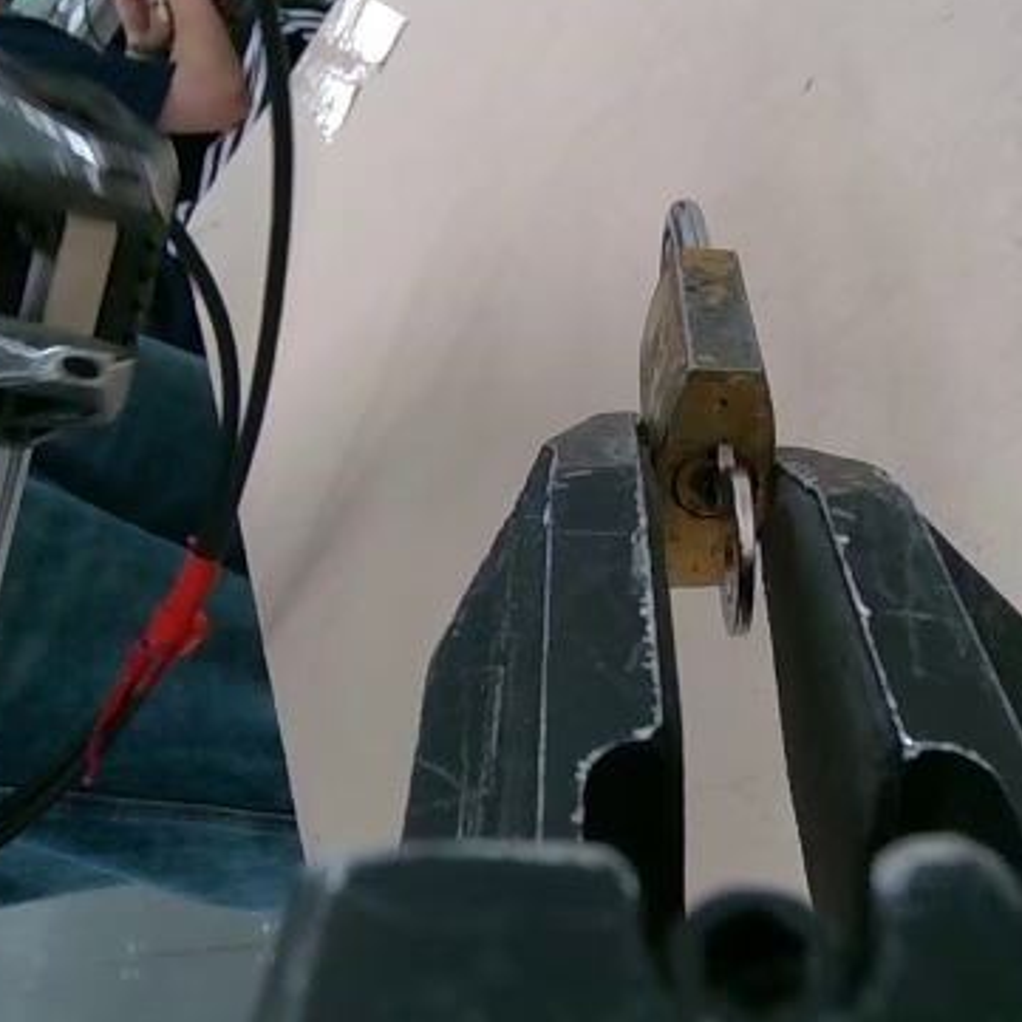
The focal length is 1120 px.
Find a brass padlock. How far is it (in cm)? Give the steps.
Position in the image: (703, 355)
Opposite edges: (646, 428), (772, 407)
Size in the image = sqrt((772 - 646)^2 + (428 - 407)^2) = 128 px
Physical size: about 1.1 cm
Distance = focal length * physical size / size in the image = 1120 * 1.1 / 128 = 9.6 cm
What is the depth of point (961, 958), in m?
0.05
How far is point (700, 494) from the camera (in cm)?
9.7
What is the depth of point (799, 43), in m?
0.26
